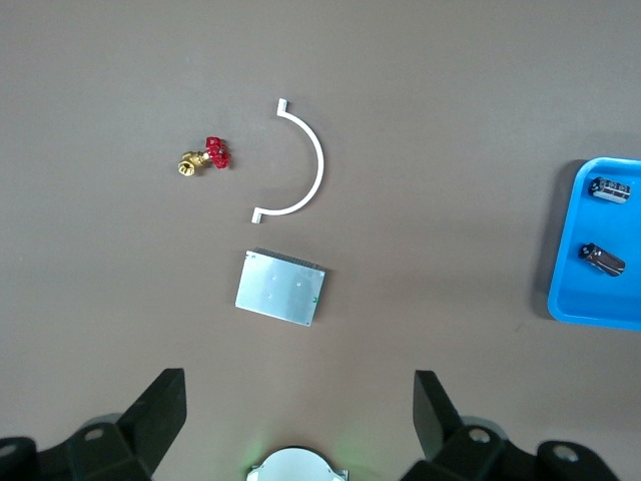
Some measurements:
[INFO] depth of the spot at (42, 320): 71 centimeters
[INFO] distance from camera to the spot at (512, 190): 62 centimeters
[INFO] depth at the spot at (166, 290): 68 centimeters
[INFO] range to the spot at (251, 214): 65 centimeters
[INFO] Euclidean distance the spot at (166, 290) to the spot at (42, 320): 25 centimeters
